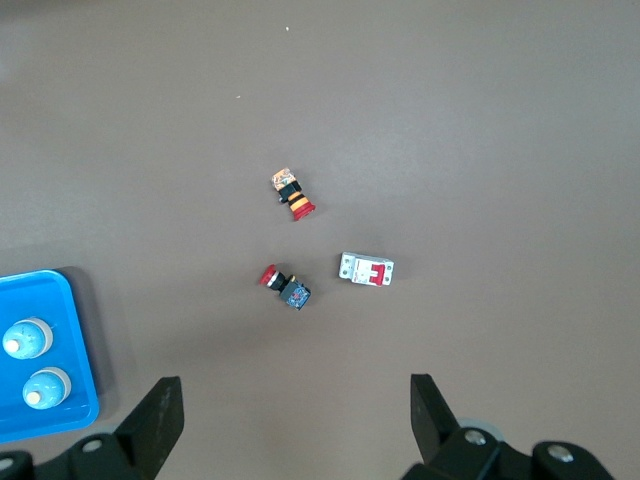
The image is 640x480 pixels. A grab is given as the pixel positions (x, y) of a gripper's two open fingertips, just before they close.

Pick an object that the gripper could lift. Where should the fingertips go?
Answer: [[276, 205], [307, 184]]

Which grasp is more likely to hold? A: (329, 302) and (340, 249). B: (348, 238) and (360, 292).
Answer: B

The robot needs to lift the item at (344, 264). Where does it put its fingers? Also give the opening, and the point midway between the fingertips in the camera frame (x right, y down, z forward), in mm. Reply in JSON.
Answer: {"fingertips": [[358, 286], [364, 247]], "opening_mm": 59, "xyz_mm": [60, 39, 590]}

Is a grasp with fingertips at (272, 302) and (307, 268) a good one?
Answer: Yes

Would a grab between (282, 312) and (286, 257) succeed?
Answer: Yes

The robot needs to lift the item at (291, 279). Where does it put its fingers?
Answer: [[276, 297], [298, 269]]

